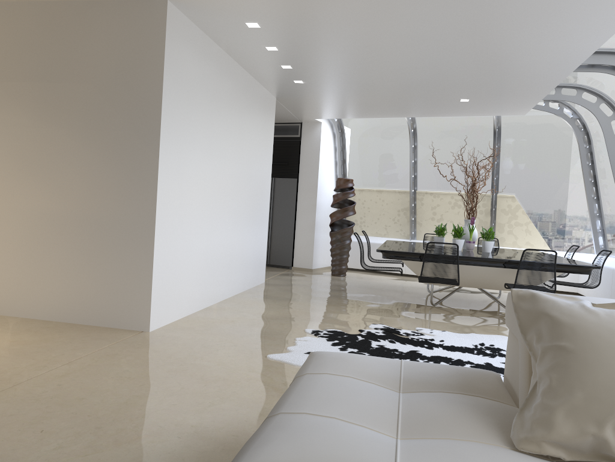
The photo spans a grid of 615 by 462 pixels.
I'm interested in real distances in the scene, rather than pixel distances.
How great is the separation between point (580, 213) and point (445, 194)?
240 cm

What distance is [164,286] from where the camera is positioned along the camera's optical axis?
4.94 meters

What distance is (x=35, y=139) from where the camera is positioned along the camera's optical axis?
4.88m

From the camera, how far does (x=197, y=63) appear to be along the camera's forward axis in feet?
17.5

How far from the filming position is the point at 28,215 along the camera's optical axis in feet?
16.1

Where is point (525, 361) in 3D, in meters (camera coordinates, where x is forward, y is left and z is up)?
(1.98, -0.81, -0.48)

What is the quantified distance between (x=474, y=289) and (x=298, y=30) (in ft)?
19.4

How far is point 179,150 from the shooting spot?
16.6ft

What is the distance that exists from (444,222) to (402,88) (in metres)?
4.14

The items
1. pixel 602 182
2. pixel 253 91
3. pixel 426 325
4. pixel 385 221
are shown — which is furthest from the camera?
pixel 385 221

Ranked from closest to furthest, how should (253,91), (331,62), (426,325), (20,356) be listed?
(20,356) < (426,325) < (331,62) < (253,91)

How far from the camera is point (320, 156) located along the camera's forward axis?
407 inches

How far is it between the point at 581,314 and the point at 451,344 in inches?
132

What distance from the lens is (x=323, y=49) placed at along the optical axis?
573 cm

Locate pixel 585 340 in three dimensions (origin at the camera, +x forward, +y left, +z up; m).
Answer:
(1.61, -0.84, -0.33)

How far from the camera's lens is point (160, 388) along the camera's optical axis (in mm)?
3284

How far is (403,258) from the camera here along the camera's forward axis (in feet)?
20.7

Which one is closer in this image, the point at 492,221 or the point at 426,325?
the point at 426,325

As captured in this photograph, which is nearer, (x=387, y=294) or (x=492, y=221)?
(x=387, y=294)

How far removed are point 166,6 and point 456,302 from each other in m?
5.40

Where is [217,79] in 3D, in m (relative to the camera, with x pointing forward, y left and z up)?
(5.88, 0.99, 1.67)

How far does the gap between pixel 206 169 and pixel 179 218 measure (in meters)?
0.80

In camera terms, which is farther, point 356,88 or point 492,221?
point 492,221
